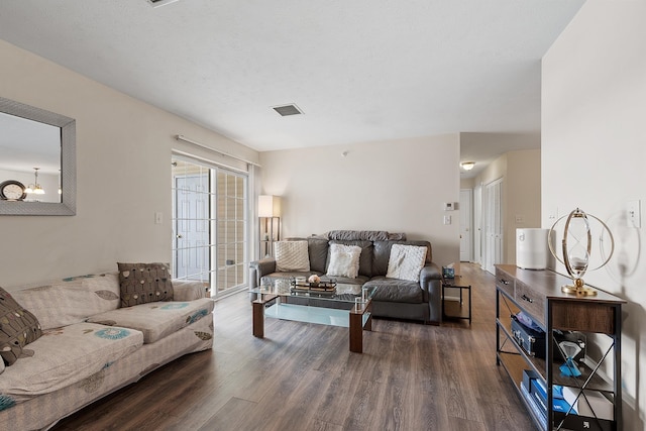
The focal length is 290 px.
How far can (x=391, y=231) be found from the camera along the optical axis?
4.40 m

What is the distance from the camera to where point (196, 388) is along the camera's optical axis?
2.00 metres

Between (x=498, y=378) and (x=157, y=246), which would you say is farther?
(x=157, y=246)

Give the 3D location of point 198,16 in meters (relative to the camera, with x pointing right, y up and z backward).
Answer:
(-0.75, 1.20, -1.74)

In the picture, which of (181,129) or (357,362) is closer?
(357,362)

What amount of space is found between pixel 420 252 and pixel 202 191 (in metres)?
3.05

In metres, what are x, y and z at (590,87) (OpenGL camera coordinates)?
(1.48, 0.71, -1.59)

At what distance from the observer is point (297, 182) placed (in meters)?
4.90

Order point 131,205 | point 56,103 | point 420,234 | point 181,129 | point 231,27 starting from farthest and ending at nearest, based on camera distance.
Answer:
point 420,234 → point 181,129 → point 131,205 → point 56,103 → point 231,27

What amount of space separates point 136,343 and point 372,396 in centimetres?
161

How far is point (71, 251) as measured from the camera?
2.38m

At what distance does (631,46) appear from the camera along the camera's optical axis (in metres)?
1.31

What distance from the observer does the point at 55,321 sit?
6.53 ft

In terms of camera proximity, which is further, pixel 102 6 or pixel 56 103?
pixel 56 103

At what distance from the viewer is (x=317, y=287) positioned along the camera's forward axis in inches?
118

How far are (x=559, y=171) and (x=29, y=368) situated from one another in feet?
10.7

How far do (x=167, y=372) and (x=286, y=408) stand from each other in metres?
1.05

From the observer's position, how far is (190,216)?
383 cm

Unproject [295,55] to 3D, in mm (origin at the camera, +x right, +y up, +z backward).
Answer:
(-207, 1194, -2145)

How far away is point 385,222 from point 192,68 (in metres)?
3.18

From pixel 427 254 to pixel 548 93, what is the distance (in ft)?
7.49

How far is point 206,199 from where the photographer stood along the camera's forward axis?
408 centimetres

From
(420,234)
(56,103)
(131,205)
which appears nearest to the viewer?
(56,103)
